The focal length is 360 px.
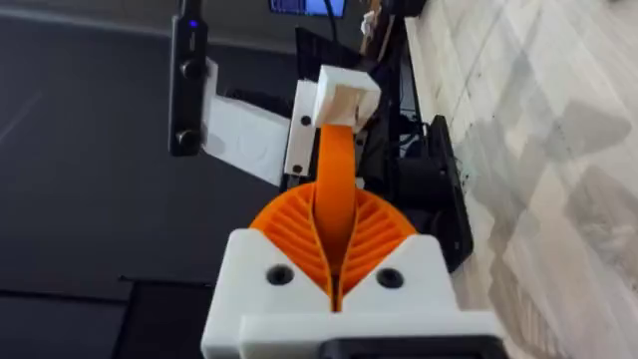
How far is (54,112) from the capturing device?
108.65 inches

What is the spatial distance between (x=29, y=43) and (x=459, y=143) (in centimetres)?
387.4

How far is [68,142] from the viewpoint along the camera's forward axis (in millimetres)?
2647

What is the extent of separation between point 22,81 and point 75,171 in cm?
101.5

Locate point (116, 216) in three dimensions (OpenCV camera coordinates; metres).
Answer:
(-1.365, 0.282, 2.404)

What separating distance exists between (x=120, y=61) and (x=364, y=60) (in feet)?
9.688

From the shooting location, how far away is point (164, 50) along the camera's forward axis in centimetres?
319.3

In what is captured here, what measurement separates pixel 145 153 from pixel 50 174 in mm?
622

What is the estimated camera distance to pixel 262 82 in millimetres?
3110

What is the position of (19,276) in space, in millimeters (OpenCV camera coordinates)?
(-1805, 611, 2166)

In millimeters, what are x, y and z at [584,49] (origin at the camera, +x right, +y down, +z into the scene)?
(181, -86, 252)

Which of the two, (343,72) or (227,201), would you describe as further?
(227,201)

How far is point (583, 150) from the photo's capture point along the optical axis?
0.793ft

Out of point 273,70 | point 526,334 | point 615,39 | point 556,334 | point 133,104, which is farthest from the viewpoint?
point 273,70

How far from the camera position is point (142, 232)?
7.769 feet

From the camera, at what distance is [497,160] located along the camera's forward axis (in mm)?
345

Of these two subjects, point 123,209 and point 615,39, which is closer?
point 615,39

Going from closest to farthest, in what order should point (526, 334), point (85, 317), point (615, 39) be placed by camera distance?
point (615, 39) → point (526, 334) → point (85, 317)

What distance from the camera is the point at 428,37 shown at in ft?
1.938

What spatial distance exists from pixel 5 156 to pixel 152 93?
1.070 metres

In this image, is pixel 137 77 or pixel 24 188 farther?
pixel 137 77

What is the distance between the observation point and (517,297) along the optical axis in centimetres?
29.3

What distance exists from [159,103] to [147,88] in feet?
0.653
